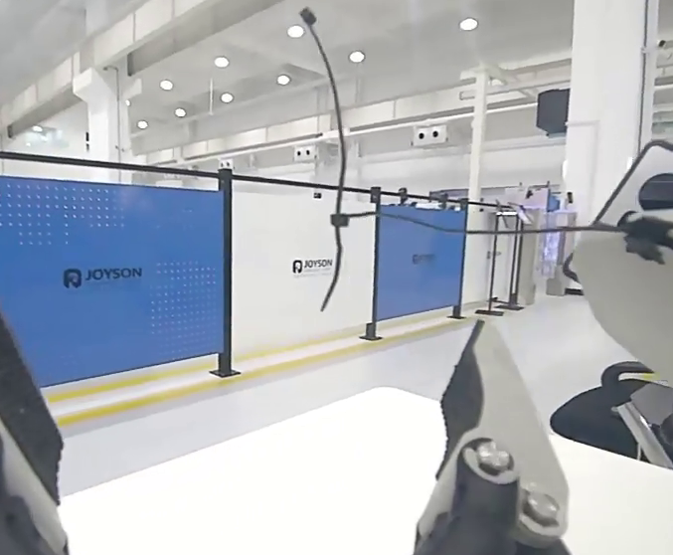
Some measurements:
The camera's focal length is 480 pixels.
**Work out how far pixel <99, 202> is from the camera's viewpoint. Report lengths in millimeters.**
2009 millimeters

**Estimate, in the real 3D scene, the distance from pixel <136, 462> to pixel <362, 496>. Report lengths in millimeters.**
1387 millimeters

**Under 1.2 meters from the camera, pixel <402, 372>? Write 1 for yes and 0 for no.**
0

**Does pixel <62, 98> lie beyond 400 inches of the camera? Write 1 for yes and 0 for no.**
0

